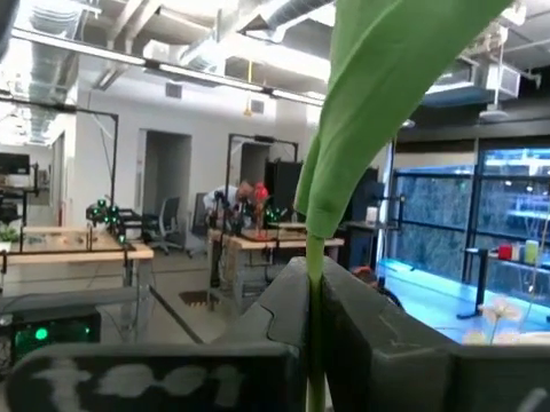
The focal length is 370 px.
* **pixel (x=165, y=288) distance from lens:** 4.42 metres
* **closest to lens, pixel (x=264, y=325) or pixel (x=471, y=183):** pixel (x=264, y=325)
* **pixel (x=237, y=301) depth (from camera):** 3.52 metres
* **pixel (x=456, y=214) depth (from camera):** 4.87 metres
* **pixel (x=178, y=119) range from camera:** 5.19 metres
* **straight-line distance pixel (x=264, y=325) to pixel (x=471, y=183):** 5.40 metres
